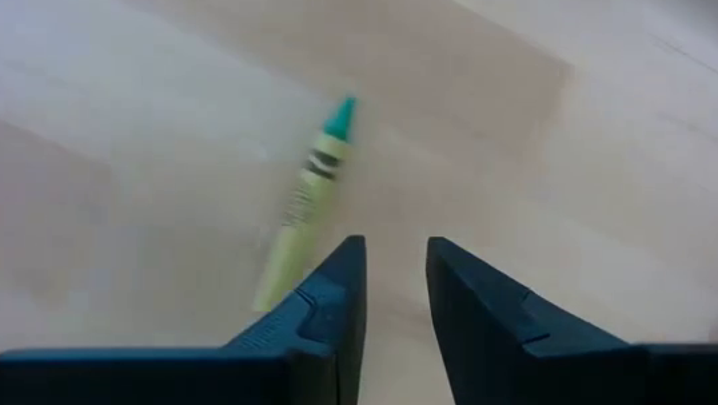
Which one's further back, the surface at (646, 102) or the surface at (72, 151)?
Answer:
the surface at (646, 102)
Of the surface at (118, 249) and the surface at (447, 255), is the latter farther from the camera? (Y/N)
Answer:
N
Report the depth value at the crayon at (306, 202). (Unit: centimetres) A rough figure will do.
Answer:
around 13 cm
What distance separates the crayon at (306, 202) from the surface at (118, 249) in centimetres? A rough figure will do.
Answer:
around 6 cm
How far does the camera sit from the surface at (635, 104) in centimetres? A rough figure will do.
Answer:
around 15 cm
distance from the surface at (635, 104) to the surface at (170, 213) in centimetres? A rough figure will do.
Answer:
around 16 cm
Tell me if the surface at (19, 281) is beyond 24 cm from the camera. (Y/N)
Answer:
N
